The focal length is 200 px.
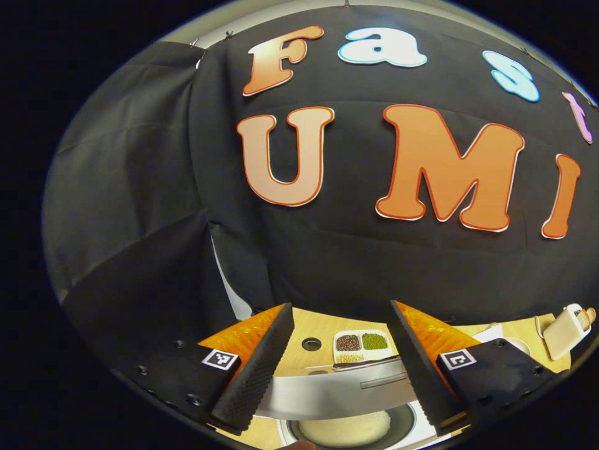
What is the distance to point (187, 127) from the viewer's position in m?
0.61

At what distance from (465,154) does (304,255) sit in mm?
546

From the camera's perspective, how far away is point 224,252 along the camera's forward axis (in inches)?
31.82

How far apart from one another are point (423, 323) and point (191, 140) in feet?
2.85

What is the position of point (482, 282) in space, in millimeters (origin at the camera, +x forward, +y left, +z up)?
(359, -502, -187)

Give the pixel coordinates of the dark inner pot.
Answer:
(344, 431)

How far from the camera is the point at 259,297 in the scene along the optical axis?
35.58 inches

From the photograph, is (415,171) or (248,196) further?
(248,196)

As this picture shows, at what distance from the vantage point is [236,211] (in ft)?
2.42

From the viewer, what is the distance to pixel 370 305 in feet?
1.86

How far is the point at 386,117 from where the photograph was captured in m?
0.35

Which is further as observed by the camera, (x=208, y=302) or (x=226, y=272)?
(x=226, y=272)

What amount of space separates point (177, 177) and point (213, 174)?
0.14 metres

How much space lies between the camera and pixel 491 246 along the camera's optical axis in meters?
0.32

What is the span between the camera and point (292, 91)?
17.09 inches

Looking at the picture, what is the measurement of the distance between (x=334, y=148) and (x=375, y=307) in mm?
552

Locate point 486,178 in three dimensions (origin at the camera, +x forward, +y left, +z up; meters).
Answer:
(0.283, -0.406, 0.124)

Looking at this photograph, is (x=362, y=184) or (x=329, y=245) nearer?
(x=362, y=184)
